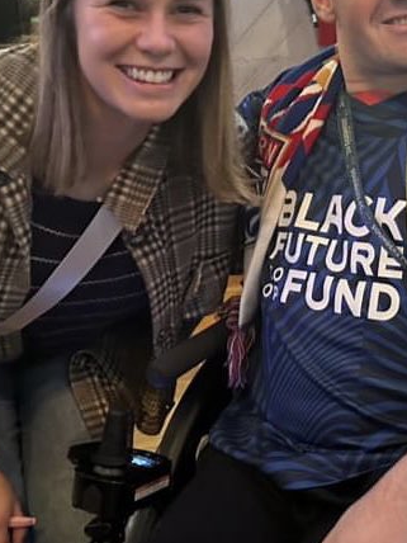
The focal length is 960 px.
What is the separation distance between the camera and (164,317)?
1.25 meters

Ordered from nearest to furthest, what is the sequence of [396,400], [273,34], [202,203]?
[396,400], [202,203], [273,34]

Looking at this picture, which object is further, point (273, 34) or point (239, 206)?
point (273, 34)

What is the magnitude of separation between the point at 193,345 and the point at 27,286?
0.22 metres

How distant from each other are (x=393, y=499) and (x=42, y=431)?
54cm

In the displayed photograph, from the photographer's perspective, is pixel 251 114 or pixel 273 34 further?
pixel 273 34

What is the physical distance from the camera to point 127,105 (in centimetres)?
109

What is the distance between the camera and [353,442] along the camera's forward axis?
1043 millimetres

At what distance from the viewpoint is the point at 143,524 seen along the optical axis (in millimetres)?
1106

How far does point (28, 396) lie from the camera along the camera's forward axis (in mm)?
1320

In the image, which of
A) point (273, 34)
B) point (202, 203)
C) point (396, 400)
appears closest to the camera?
point (396, 400)

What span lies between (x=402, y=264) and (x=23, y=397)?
0.58 metres

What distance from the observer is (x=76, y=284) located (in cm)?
121

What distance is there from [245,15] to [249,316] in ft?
8.83

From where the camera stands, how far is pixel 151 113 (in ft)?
3.61

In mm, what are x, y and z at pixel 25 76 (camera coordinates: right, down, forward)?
(-214, -235, 1162)

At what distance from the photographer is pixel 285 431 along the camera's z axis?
1.10m

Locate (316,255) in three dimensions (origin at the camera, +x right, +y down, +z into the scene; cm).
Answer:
(13, -2, 108)

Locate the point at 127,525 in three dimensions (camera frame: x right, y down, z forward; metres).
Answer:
(-0.09, 0.29, 1.10)

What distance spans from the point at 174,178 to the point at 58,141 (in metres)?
0.16

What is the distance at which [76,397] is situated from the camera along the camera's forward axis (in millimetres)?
1285

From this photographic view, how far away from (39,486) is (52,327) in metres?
0.21
